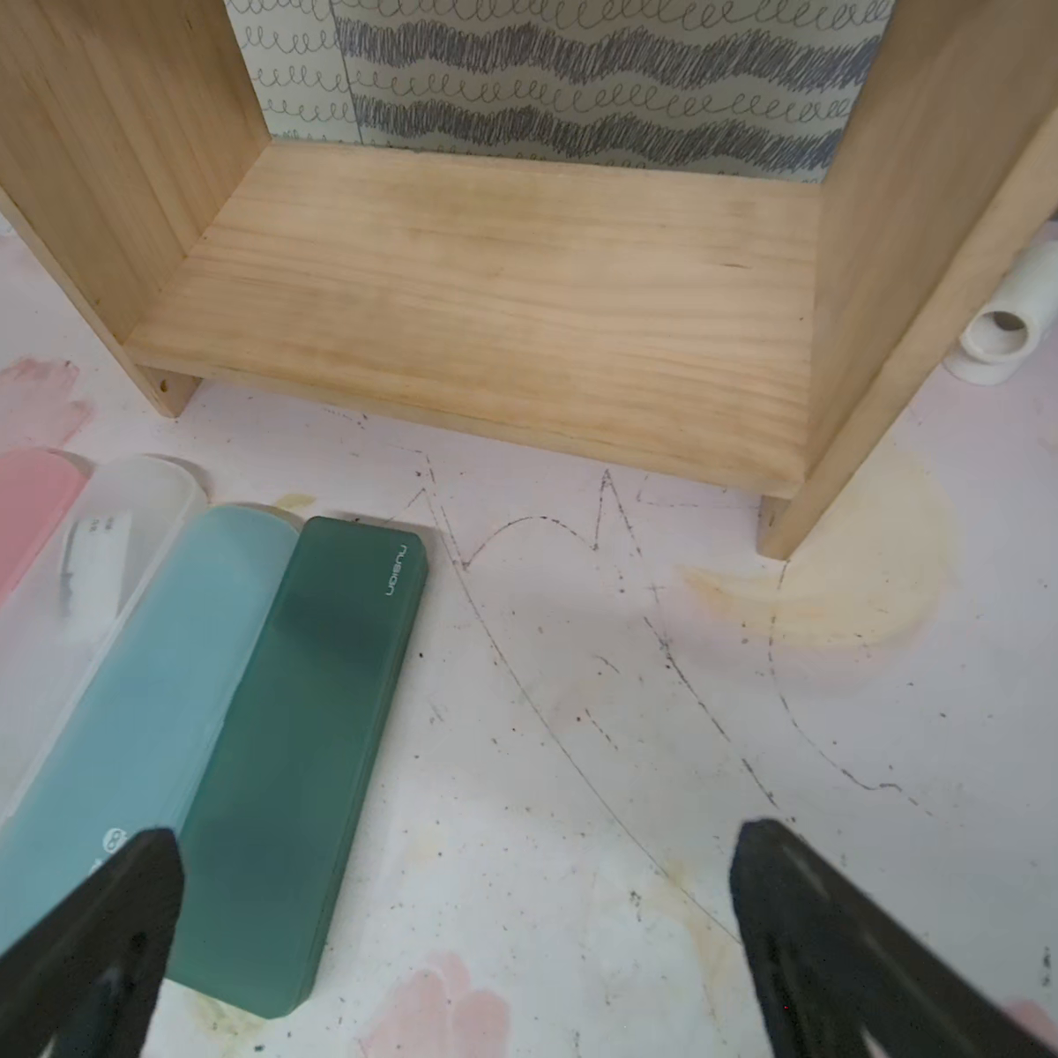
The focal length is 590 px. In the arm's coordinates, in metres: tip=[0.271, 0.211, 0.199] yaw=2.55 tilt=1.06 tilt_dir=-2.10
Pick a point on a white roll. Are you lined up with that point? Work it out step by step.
White roll: at (1043, 284)
Where the gripper would land if lowered straight down: (497, 909)
Error right in the picture ≈ 0.293 m
Error up in the picture ≈ 0.254 m
Picture right, in the arm's axes = (cos(yaw), sin(yaw)) = (cos(2.55), sin(2.55)) = (-0.830, 0.558)
Picture up, in the arm's axes = (-sin(yaw), cos(yaw)) = (-0.558, -0.830)
Move = error right · picture right + error up · picture up = 0.293 · (-0.830, 0.558) + 0.254 · (-0.558, -0.830) = (-0.385, -0.047) m
New position = tip + move = (0.271, 0.211) + (-0.385, -0.047) = (-0.114, 0.164) m
Length of the move = √((-0.385)² + (-0.047)²) = 0.388 m
Lined up (within 0.02 m)? 0.388 ≥ 0.02, so no
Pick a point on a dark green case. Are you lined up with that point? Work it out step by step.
Dark green case: at (273, 817)
Where the gripper would land if lowered straight down: (497, 909)
Error right in the picture ≈ -0.094 m
Error up in the picture ≈ 0.030 m
Picture right, in the arm's axes = (cos(yaw), sin(yaw)) = (cos(2.55), sin(2.55)) = (-0.830, 0.558)
Picture up, in the arm's axes = (-sin(yaw), cos(yaw)) = (-0.558, -0.830)
Move = error right · picture right + error up · picture up = -0.094 · (-0.830, 0.558) + 0.030 · (-0.558, -0.830) = (0.061, -0.077) m
New position = tip + move = (0.271, 0.211) + (0.061, -0.077) = (0.332, 0.134) m
Length of the move = √(0.061² + (-0.077)²) = 0.098 m
Lined up (within 0.02 m)? 0.098 ≥ 0.02, so no
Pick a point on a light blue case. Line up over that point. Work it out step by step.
Light blue case: at (115, 784)
Where the gripper would land if lowered straight down: (497, 909)
Error right in the picture ≈ -0.176 m
Error up in the picture ≈ 0.045 m
Picture right, in the arm's axes = (cos(yaw), sin(yaw)) = (cos(2.55), sin(2.55)) = (-0.830, 0.558)
Picture up, in the arm's axes = (-sin(yaw), cos(yaw)) = (-0.558, -0.830)
Move = error right · picture right + error up · picture up = -0.176 · (-0.830, 0.558) + 0.045 · (-0.558, -0.830) = (0.121, -0.136) m
New position = tip + move = (0.271, 0.211) + (0.121, -0.136) = (0.392, 0.075) m
Length of the move = √(0.121² + (-0.136)²) = 0.182 m
Lined up before the move (within 0.02 m)? 0.182 ≥ 0.02, so no
